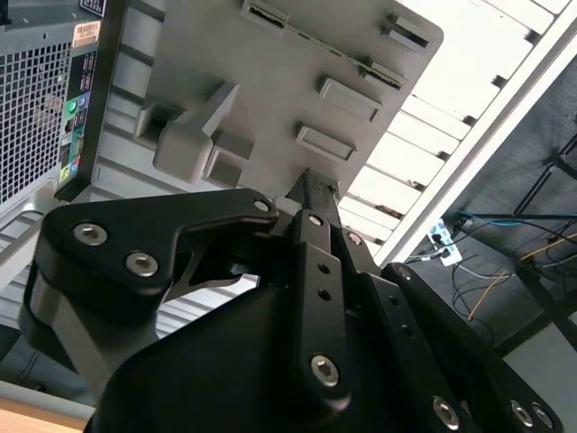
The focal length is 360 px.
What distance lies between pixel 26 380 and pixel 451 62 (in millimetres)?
2180

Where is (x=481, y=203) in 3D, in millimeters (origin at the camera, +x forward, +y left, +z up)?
(1304, -716, 38)

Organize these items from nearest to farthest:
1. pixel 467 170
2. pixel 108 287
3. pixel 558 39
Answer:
pixel 108 287 < pixel 558 39 < pixel 467 170

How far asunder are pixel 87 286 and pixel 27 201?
0.29 meters

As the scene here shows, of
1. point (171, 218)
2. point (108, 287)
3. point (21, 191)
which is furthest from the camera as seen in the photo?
point (21, 191)

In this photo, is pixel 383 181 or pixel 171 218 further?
pixel 383 181

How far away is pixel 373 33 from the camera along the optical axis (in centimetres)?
29.4

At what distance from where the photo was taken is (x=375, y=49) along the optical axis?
0.983 feet

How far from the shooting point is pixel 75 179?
35.9 cm

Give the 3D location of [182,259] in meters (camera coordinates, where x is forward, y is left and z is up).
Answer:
(0.099, 0.029, -0.013)

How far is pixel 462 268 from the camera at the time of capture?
145.2 cm

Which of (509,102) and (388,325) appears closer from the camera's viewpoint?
(388,325)

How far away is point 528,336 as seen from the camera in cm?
157.7

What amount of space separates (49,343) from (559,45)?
39.9 cm

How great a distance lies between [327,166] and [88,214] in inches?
11.65

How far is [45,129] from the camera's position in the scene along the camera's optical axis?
0.28 metres

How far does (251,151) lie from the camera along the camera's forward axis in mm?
333

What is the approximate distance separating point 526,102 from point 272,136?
236 mm

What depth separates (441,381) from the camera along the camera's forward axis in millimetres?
75

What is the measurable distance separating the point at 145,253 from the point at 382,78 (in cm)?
27.1

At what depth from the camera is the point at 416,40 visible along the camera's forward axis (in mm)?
283

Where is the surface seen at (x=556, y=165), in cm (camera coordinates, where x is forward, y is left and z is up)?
(119.0, -90.9, 16.3)

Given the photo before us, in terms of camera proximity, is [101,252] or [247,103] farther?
[247,103]
